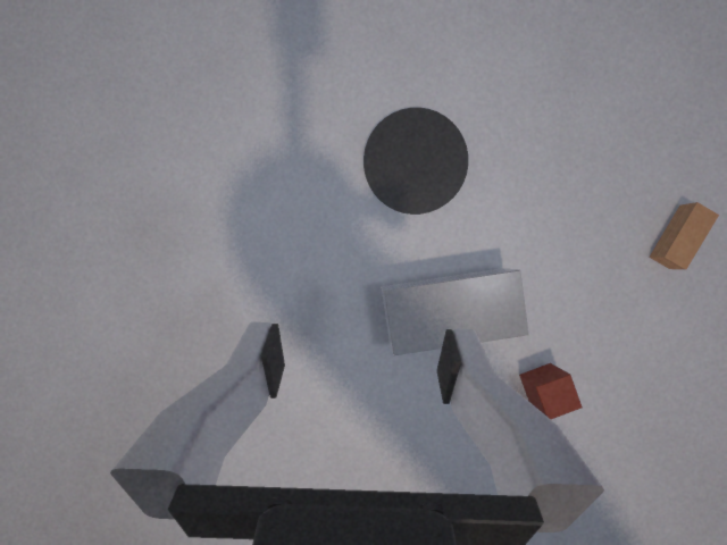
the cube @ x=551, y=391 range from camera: 258 millimeters.
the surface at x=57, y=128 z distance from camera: 273 millimeters.
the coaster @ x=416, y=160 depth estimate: 273 millimeters.
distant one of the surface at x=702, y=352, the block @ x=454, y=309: The surface at x=702, y=352.
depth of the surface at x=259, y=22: 271 millimeters.
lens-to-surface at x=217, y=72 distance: 273 millimeters.
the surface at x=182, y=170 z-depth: 276 millimeters.
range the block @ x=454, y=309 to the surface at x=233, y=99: 245 millimeters.
